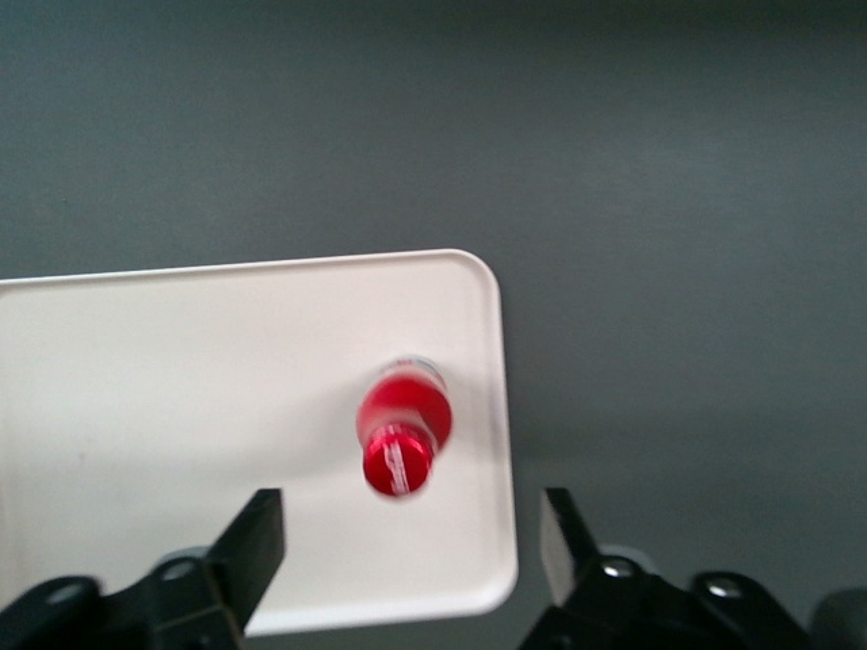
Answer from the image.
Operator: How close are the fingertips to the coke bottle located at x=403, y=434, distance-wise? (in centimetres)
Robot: 7.6 centimetres
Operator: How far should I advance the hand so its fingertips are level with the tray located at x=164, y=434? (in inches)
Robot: 8.1 inches
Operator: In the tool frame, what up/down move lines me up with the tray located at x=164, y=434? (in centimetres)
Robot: down: 5.0 centimetres
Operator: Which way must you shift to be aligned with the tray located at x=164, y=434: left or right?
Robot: left
